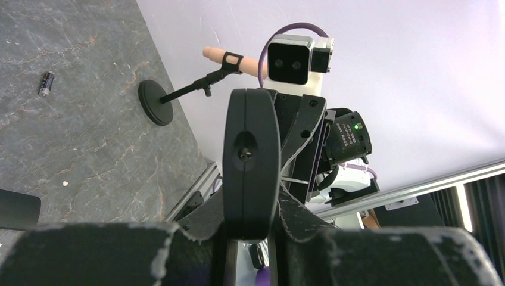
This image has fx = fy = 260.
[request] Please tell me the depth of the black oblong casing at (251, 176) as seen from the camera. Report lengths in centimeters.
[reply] 7.2
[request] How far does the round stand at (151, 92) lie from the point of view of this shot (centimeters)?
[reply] 59.8
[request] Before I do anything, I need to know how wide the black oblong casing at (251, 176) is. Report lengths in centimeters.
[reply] 1.6
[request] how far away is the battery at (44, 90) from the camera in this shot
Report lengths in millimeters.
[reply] 342
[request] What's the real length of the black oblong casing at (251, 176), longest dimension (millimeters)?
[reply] 44
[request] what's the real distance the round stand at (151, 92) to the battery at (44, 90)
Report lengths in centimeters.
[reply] 26.4
